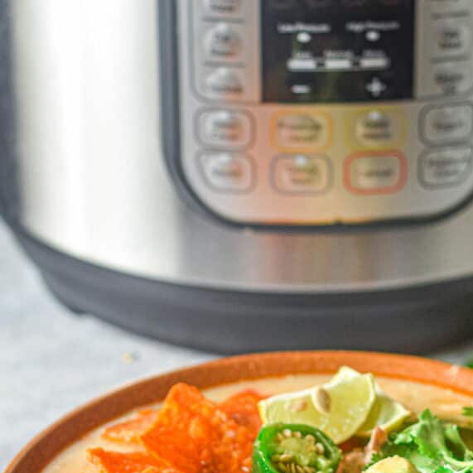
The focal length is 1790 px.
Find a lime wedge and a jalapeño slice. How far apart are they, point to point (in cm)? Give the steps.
Lime wedge: pixel (325, 406), depth ≈ 58.5 cm
Jalapeño slice: pixel (292, 460), depth ≈ 55.6 cm
Gap across the image ≈ 2.0 cm
Depth gap = 58.5 - 55.6 = 2.9 cm
Total distance = sqrt(gap across the image^2 + depth gap^2) = sqrt(2.0^2 + 2.9^2) = 3.5 cm
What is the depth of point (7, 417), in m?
0.738
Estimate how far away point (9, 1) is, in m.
0.733
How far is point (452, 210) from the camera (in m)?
0.729
